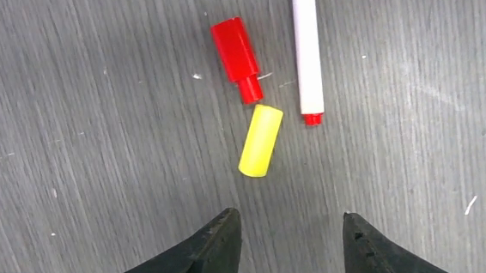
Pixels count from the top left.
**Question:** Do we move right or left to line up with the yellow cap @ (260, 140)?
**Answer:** Left

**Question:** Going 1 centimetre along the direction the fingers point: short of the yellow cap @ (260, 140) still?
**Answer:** Yep

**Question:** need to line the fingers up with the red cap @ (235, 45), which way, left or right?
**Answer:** Left

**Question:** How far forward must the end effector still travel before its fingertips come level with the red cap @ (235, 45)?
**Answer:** 52 millimetres

